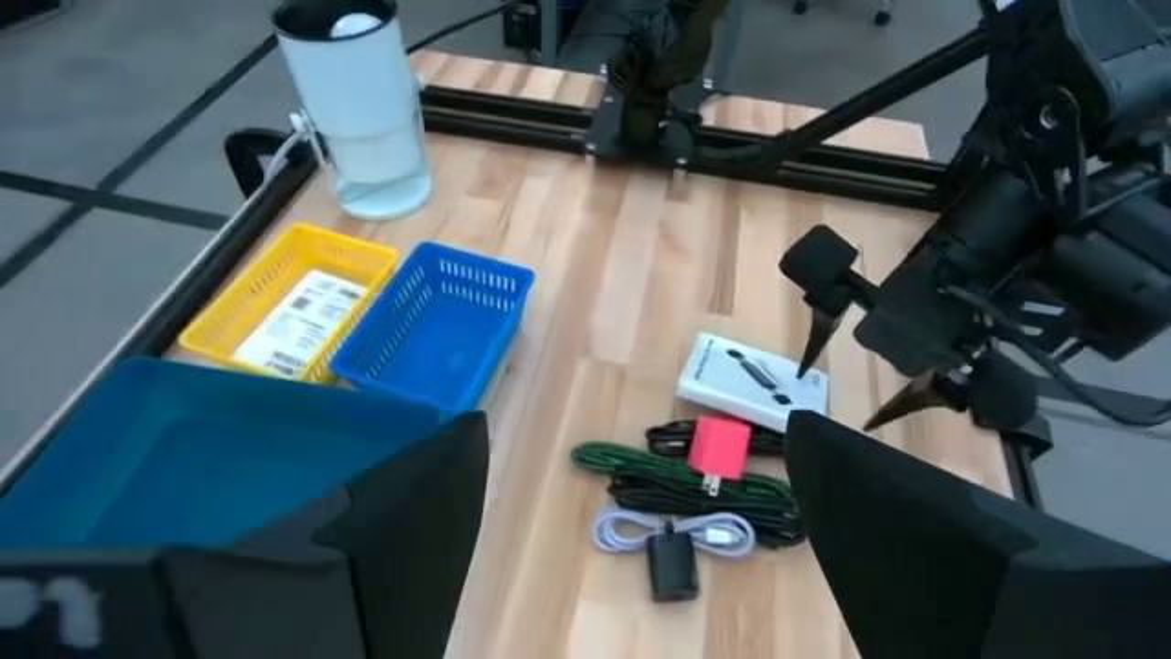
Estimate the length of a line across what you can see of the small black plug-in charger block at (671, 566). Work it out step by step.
Physical size ≈ 5.1 cm
Opposite edges: (667, 524), (676, 600)
Size in pixels = √((676 - 667)² + (600 - 524)²) = 77 px
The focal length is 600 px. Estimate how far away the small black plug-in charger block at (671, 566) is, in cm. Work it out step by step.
Distance from the camera = focal length · physical size / size in pixels = 600 · 5.1 / 77 = 39.7 cm
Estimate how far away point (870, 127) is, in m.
0.788
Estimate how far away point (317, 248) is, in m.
0.549
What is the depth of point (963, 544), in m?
0.064
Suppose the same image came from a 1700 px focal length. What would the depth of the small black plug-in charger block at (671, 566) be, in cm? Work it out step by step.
Distance from the camera = focal length · physical size / size in pixels = 1700 · 5.1 / 77 = 112.6 cm
